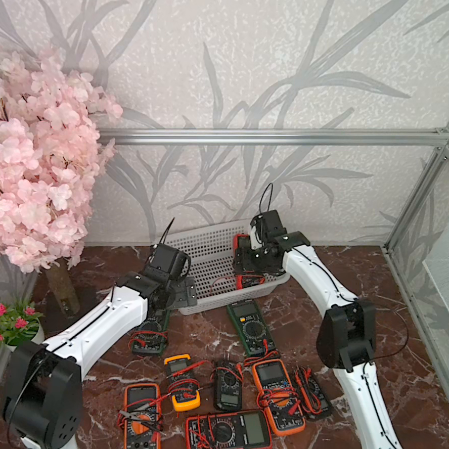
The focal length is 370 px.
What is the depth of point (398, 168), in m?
1.064
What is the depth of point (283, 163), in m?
1.051
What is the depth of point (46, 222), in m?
0.639
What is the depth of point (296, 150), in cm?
102.3
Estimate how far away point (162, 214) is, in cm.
118.5
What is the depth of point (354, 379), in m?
0.683
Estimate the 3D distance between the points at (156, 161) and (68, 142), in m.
0.368
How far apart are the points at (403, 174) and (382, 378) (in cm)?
58.6
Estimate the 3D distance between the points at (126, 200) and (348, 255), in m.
0.735
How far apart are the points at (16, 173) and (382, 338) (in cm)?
96.1
